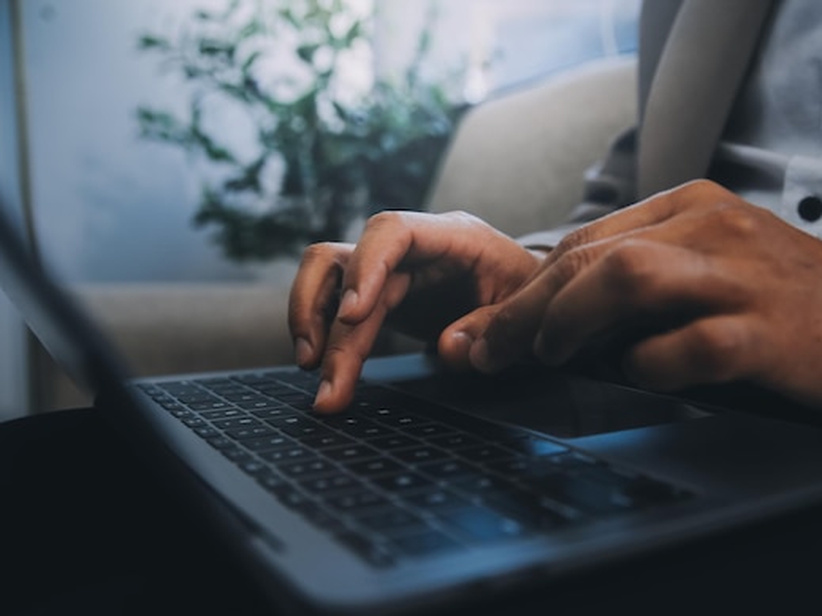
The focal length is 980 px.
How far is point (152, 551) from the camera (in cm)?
40.3
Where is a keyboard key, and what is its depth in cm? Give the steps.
Position in the image: (482, 523)
Edges: (439, 517), (523, 531)
Span in the image = sqrt((523 - 439)**2 + (531 - 517)**2) = 85 px
Real span ~ 2.4 cm
Distance from the camera = focal length * real span / span in the image = 980 * 2.4 / 85 = 27.7 cm
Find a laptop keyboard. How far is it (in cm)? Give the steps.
Position in the image: (401, 464)
Edges: (144, 388), (686, 498)
Span in the image = sqrt((686 - 144)**2 + (498 - 388)**2) = 553 px
Real span ~ 18.4 cm
Distance from the camera = focal length * real span / span in the image = 980 * 18.4 / 553 = 32.6 cm
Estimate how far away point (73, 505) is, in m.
0.401
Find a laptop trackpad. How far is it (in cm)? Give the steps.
Position in the image: (553, 401)
Edges: (398, 385), (705, 414)
Span in the image = sqrt((705 - 398)**2 + (414 - 385)**2) = 308 px
Real span ~ 13.7 cm
Distance from the camera = focal length * real span / span in the image = 980 * 13.7 / 308 = 43.6 cm
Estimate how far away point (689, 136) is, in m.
0.648
